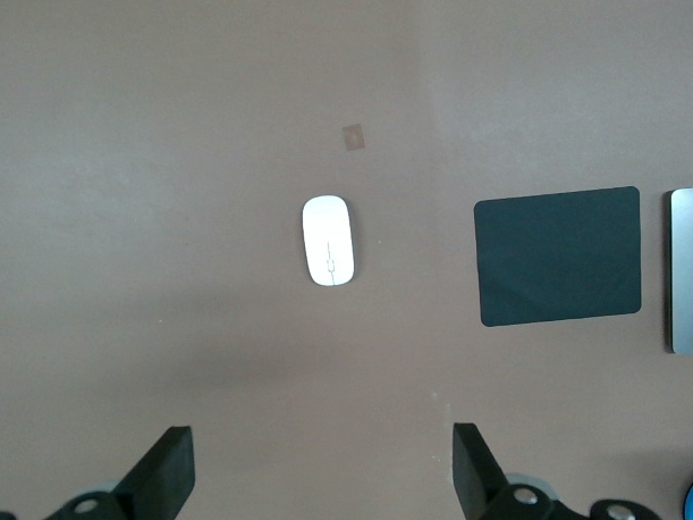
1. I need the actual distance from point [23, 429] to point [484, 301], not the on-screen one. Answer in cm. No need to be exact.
About 66 cm.
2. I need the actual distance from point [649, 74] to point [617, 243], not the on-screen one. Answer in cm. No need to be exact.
About 21 cm.
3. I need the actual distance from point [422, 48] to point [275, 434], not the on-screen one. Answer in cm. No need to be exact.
About 53 cm.
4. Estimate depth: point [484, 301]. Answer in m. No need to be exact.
About 0.57 m.
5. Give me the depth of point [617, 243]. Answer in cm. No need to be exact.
About 55 cm.
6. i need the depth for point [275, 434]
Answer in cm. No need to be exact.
About 60 cm.
